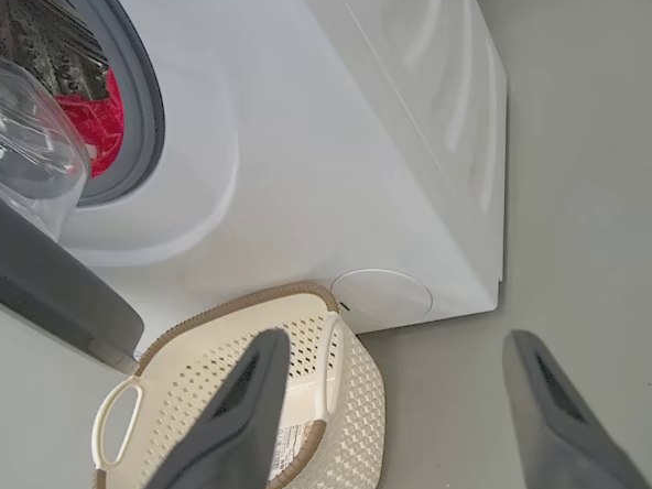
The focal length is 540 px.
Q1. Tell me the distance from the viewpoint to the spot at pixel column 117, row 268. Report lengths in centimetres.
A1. 62.2 centimetres.

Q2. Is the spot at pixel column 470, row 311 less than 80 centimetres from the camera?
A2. Yes.

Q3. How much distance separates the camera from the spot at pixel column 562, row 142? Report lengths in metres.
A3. 0.647 metres.

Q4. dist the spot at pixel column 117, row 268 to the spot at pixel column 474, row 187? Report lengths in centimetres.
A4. 39.7 centimetres.

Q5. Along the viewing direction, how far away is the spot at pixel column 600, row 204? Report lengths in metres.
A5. 0.555 metres.

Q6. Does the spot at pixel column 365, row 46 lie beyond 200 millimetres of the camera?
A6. Yes.

